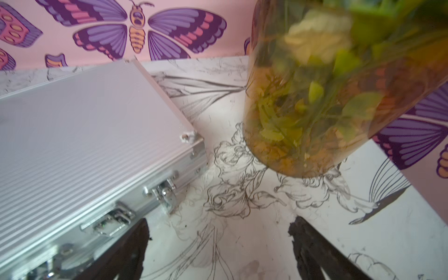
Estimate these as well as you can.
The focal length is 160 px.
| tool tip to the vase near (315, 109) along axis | 61 mm |
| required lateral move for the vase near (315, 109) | Right |
